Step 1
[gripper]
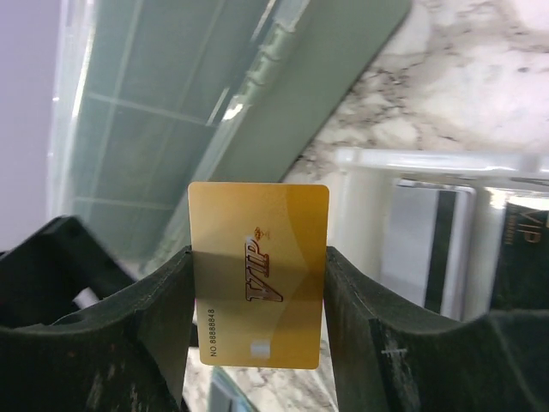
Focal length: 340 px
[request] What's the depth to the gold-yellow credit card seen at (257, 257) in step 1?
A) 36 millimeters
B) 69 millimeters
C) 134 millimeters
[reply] C
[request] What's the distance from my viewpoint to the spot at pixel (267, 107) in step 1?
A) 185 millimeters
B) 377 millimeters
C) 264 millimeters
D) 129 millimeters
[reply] C
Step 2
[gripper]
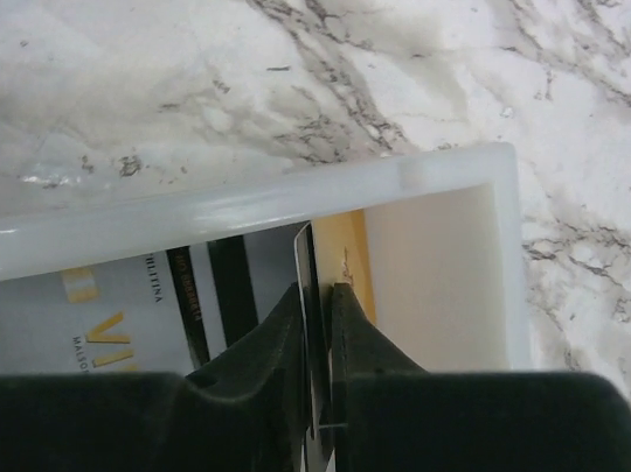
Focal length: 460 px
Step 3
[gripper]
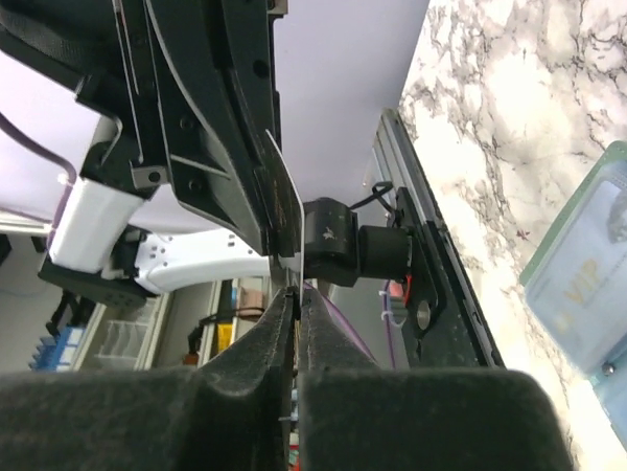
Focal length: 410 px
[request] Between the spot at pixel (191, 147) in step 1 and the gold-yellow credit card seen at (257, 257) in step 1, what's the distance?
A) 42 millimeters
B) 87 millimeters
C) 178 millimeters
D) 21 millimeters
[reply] C
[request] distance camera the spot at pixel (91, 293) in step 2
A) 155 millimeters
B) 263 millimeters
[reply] A
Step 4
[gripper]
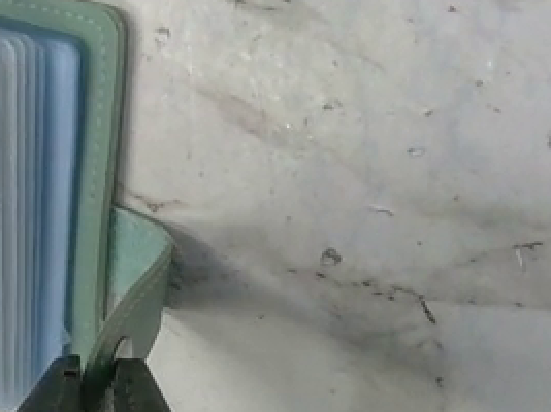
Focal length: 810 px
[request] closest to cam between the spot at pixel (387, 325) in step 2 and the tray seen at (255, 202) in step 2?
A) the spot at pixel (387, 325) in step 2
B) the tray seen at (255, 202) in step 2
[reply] B
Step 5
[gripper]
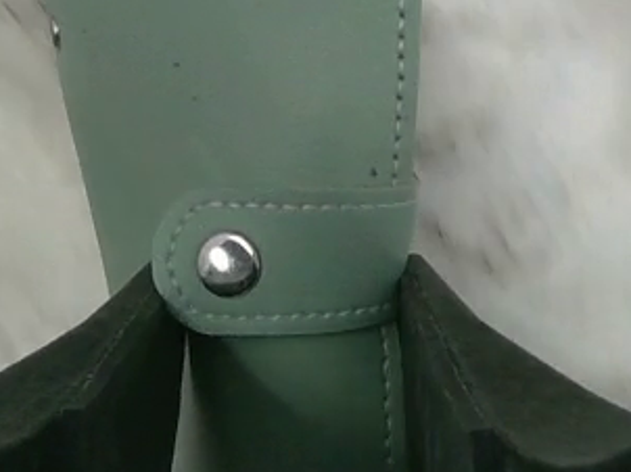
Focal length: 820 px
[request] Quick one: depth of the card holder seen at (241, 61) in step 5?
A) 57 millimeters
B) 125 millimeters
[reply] B
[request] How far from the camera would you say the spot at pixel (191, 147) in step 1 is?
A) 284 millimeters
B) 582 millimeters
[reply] A
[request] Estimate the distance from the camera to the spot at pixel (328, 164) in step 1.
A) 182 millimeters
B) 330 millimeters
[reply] B
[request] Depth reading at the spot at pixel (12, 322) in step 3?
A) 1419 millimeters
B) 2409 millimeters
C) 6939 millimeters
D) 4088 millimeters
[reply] B
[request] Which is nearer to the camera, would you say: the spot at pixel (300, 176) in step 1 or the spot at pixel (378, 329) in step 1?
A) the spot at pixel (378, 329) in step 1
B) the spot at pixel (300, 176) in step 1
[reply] A
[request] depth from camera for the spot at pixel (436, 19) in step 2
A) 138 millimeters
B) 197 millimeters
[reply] B
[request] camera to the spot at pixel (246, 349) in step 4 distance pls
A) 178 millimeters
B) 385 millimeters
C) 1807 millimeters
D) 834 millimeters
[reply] A
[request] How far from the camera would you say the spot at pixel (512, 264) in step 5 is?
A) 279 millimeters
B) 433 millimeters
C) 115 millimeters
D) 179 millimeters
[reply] D
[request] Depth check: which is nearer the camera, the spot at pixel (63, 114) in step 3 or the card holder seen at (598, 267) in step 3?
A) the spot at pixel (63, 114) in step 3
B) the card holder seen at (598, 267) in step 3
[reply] B
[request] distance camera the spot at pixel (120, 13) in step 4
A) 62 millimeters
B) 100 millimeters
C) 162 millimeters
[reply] C
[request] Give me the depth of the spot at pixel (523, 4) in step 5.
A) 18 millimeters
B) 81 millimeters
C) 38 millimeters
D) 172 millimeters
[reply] D
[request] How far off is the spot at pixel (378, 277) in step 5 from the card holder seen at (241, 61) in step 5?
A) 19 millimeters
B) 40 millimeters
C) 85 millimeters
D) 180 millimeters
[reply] B
